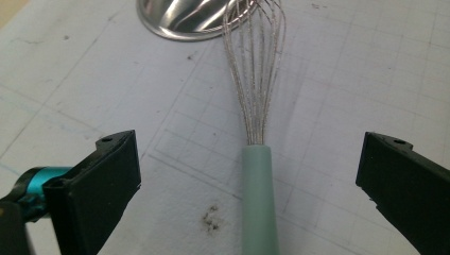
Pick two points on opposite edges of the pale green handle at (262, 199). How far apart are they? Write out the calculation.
True size ≈ 2.1 cm
Edge pixels: (243, 199), (273, 199)
Apparent size = 273 − 243 = 30 px
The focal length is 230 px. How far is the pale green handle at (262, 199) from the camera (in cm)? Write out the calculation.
Distance from the camera = focal length × true size / apparent size = 230 × 2.1 / 30 = 16.1 cm
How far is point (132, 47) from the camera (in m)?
0.246
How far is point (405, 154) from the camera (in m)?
0.072
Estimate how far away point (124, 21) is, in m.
0.262
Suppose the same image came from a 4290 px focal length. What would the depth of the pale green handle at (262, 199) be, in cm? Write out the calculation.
Distance from the camera = focal length × true size / apparent size = 4290 × 2.1 / 30 = 300.3 cm
